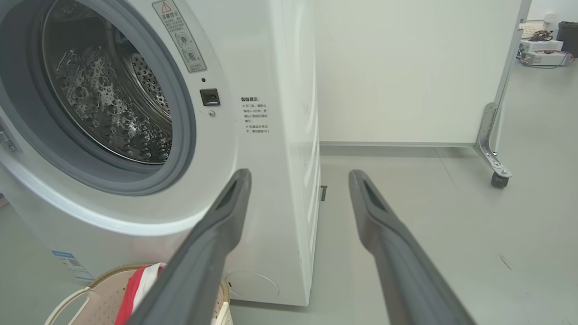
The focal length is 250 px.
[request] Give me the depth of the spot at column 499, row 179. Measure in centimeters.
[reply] That's 81.0 cm.
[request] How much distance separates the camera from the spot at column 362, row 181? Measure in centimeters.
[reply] Maybe 10.7 cm.
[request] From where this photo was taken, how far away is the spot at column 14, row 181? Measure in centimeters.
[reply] About 44.8 cm.
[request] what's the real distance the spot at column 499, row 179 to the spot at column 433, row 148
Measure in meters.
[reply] Estimated: 0.317 m.
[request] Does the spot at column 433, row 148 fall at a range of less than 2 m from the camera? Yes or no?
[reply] Yes
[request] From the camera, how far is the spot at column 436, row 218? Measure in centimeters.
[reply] Roughly 74.5 cm from the viewpoint.
